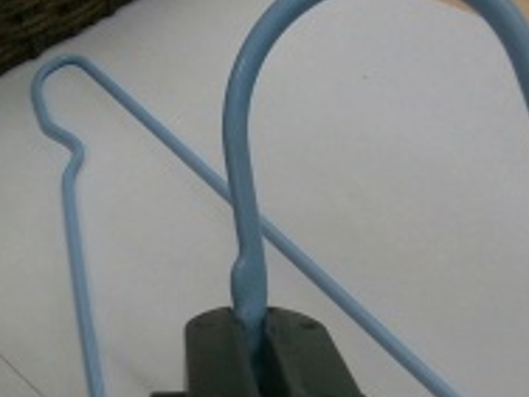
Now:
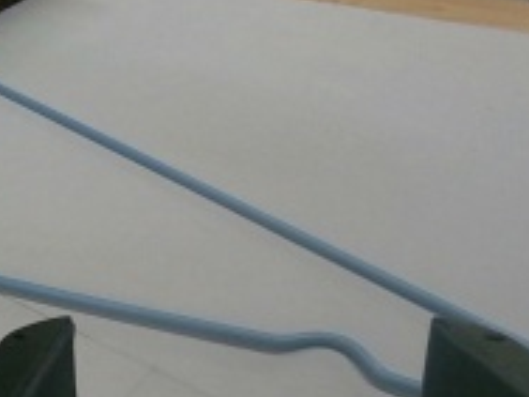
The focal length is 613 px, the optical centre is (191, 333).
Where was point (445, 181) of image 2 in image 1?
out of view
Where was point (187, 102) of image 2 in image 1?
[405, 211]
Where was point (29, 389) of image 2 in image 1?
on the gripper
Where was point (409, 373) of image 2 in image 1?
out of view
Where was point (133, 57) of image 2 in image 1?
[331, 110]
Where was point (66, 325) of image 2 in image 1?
on the gripper
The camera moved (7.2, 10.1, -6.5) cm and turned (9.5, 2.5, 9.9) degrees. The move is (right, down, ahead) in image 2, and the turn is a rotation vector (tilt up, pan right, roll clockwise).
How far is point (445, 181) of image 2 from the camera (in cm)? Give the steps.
Same point in image 1: out of view, so can't triangulate
Estimated depth ~ 25.8 cm
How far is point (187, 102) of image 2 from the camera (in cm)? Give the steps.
Same point in image 1: (405, 211)
Lens distortion: small
With the camera's turn undone = (405, 211) rotated by (-9.5, -2.5, -9.9) degrees = (356, 283)
Disparity in y = 283 - 102 = 181 px
Pixels from centre = 283 - 333 = -50 px
Depth = (focal length * move down - pixels from centre * move ahead) / disparity = (613 * 10.1 - (-50) * (-6.5)) / 181 = (6191.3 - 325) / 181 = 5866.3 / 181 = 32.4 cm
